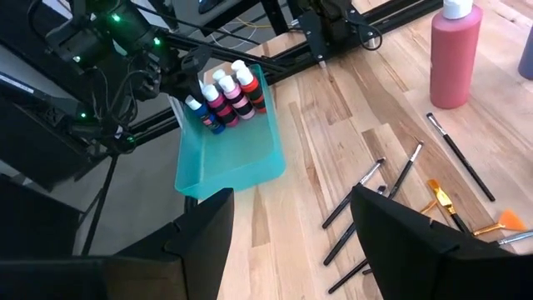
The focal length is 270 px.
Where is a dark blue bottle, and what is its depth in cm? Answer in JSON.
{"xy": [198, 107], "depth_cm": 52.9}
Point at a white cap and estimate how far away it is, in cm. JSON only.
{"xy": [226, 82], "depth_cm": 51.2}
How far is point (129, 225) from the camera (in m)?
1.800
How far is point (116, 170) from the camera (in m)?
2.262
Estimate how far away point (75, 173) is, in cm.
253.9
